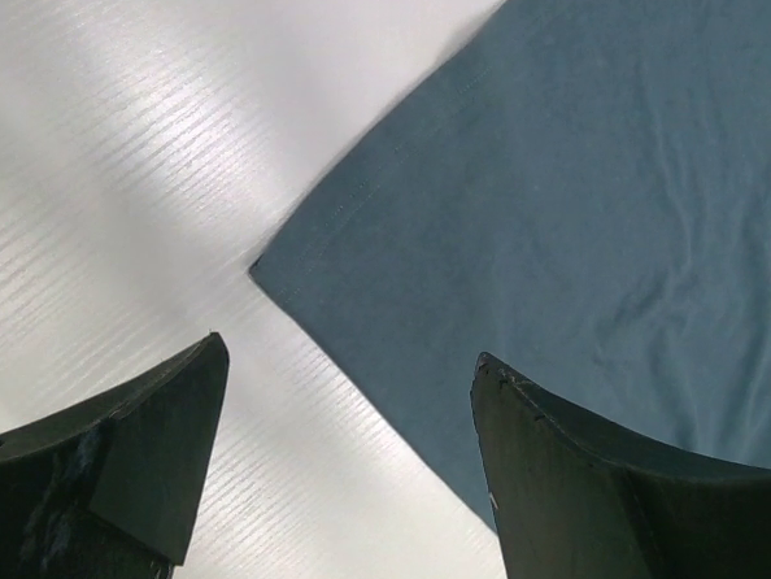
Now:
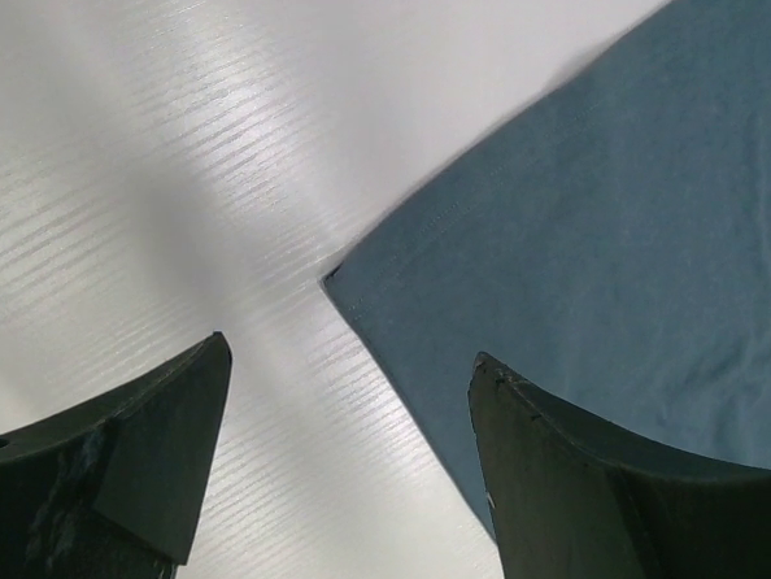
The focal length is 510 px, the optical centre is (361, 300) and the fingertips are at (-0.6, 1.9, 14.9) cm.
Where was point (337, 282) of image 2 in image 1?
[262, 270]
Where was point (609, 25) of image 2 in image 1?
out of view
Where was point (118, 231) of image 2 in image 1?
[55, 241]
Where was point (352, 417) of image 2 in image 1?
[300, 397]
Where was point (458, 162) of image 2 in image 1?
[362, 142]
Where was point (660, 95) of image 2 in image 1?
[547, 55]
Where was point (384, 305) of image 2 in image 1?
[312, 286]
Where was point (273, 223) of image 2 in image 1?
[194, 223]
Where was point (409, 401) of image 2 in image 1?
[352, 374]
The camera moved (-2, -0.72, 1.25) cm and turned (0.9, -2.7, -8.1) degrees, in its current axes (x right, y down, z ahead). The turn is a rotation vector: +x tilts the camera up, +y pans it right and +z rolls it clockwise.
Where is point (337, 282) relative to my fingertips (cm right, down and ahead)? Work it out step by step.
Same point in image 1: (262, 270)
Lens distortion: small
With the camera's turn undone = (262, 270) rotated by (-0.9, 2.7, 8.1) degrees = (291, 266)
Parallax in x = 291 - 337 = -46 px
Pixels from centre = 291 - 361 = -70 px
Depth = (focal length * move right - pixels from centre * move ahead) / parallax = (510 * (-2) - (-70) * 1.25) / (-46) = (-1020 - (-87.5)) / (-46) = -932.5 / (-46) = 20.3 cm
Right of the camera = (x - centre x) * depth / focal length = (337 - 361) * 20.3 / 510 = -1.0 cm
Down from the camera = (y - centre y) * depth / focal length = (282 - 300) * 20.3 / 510 = -0.7 cm
Offset = (right, down, depth) - fingertips = (-1.0, -0.7, 20.3) - (-0.6, 1.9, 14.9) = (-0.4, -2.6, 5.4) cm
If I closed now, would that point be between the fingertips? no
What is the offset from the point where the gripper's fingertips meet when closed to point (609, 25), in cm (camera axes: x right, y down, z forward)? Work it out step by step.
Same point in image 1: out of view, so can't triangulate
Depth by eye ~ 22.3 cm
Right of the camera ~ 11.0 cm
Down from the camera ~ -12.2 cm
Offset = (right, down, depth) - fingertips = (11.0, -12.2, 22.3) - (-0.6, 1.9, 14.9) = (11.6, -14.1, 7.4) cm
If I closed now, would that point be between the fingertips? no
